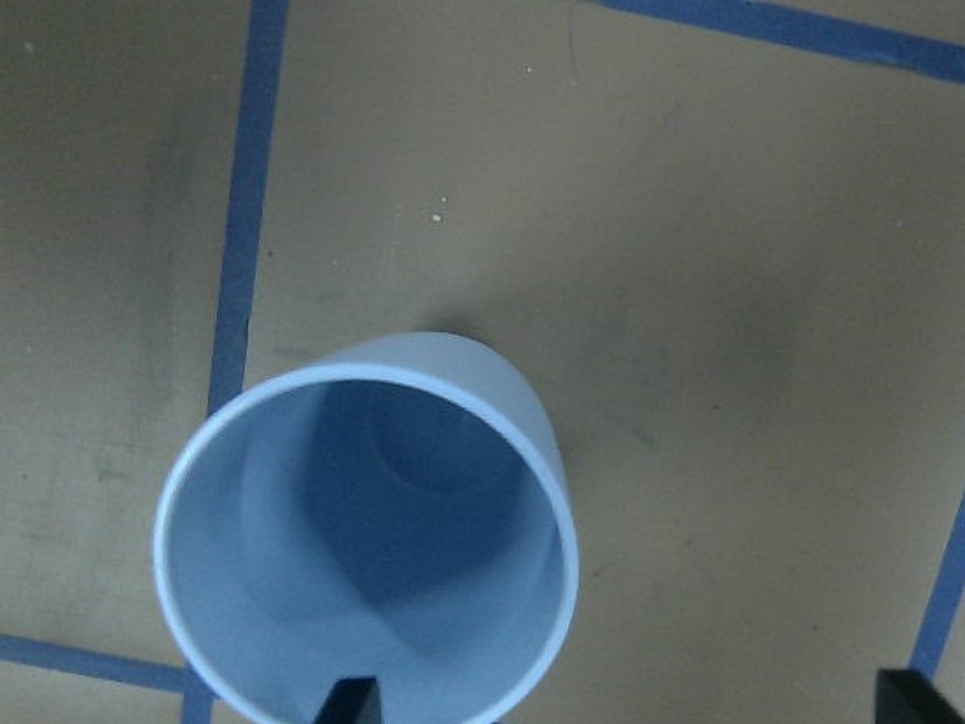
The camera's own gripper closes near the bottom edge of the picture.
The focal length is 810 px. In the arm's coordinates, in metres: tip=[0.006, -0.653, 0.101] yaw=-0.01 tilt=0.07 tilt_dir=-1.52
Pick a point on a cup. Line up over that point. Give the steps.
Cup: pixel (362, 520)
Going straight down, the gripper lands at: (601, 527)
Gap right in the image ~ -0.069 m
Gap up in the image ~ 0.012 m
Image right, in the arm's axes = (cos(yaw), sin(yaw)) = (cos(-0.01), sin(-0.01)) = (1.000, -0.010)
Image up, in the arm's axes = (-sin(yaw), cos(yaw)) = (0.010, 1.000)
Move = gap right * image right + gap up * image up = -0.069 * (1.000, -0.010) + 0.012 * (0.010, 1.000) = (-0.069, 0.013) m
Goal = tip + move = (0.006, -0.653) + (-0.069, 0.013) = (-0.063, -0.640) m
Distance to move = sqrt((-0.069)**2 + 0.013**2) = 0.070 m
Lined up before moving (within 0.02 m)? 0.070 >= 0.02, so no
